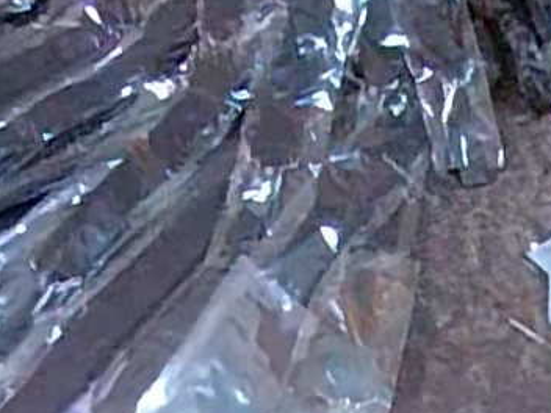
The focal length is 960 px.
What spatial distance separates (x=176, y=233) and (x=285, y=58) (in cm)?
13.6

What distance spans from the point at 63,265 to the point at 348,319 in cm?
14.4

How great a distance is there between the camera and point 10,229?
500mm

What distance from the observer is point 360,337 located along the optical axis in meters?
0.460

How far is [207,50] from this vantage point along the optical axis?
594mm

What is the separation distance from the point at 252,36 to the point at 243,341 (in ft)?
0.725

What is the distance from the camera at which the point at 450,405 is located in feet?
1.452

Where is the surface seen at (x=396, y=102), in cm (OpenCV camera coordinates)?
(7.2, -6.1, 57.1)

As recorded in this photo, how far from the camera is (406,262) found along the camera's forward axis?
505 millimetres

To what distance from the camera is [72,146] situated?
0.552m

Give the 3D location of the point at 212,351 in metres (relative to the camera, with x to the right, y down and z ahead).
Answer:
(-0.029, 0.066, 0.432)

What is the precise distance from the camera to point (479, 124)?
58.2 centimetres

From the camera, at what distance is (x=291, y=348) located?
444 mm

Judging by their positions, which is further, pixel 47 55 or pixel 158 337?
pixel 47 55

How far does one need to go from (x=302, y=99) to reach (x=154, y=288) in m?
0.155

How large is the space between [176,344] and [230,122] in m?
0.173

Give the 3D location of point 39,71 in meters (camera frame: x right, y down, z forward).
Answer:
(-0.146, -0.083, 0.603)

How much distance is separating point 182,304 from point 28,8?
0.305 meters

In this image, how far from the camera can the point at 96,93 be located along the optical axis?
583mm
